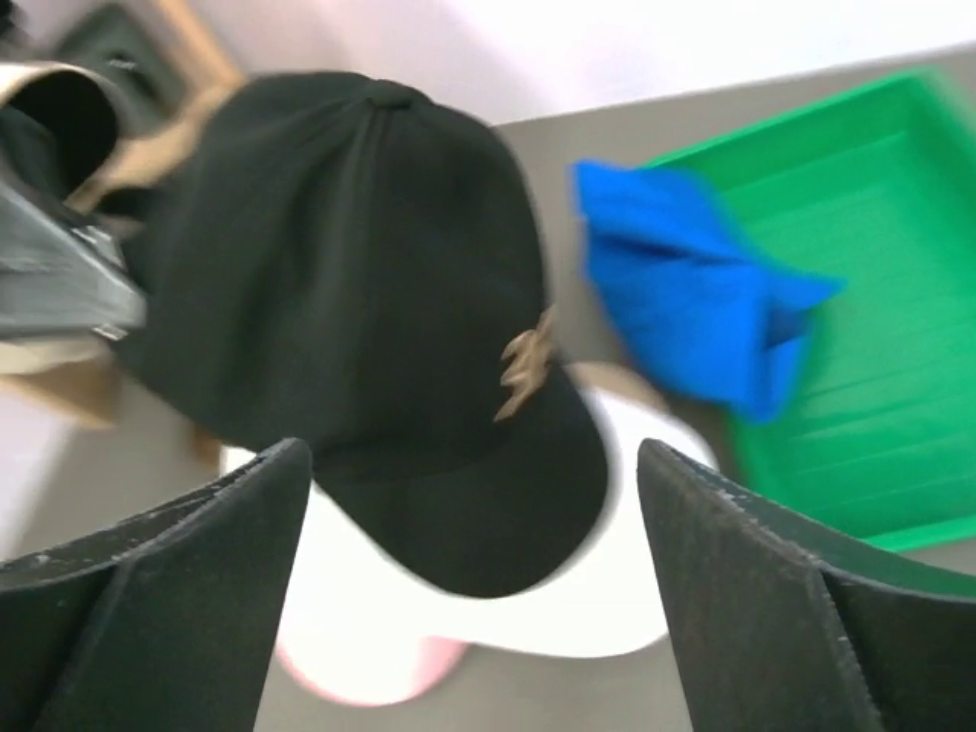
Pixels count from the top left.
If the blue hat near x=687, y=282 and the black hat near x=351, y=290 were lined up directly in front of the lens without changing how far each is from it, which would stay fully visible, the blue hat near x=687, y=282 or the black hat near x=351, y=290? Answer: the black hat
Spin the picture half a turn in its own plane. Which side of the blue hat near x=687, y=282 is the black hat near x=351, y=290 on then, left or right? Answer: right
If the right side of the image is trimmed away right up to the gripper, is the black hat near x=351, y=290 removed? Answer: no
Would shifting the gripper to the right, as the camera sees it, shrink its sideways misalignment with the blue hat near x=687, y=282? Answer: yes
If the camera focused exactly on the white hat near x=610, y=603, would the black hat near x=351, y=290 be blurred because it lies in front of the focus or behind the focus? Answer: in front of the focus
